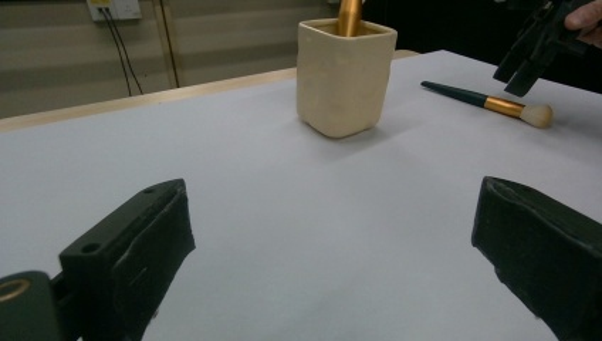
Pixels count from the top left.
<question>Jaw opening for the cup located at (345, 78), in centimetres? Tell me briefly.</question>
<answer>The cup located at (345, 78) is roughly 9.6 centimetres across.</answer>
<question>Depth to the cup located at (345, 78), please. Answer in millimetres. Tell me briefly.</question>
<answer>Seen from the camera, the cup located at (345, 78) lies at a depth of 293 millimetres.</answer>
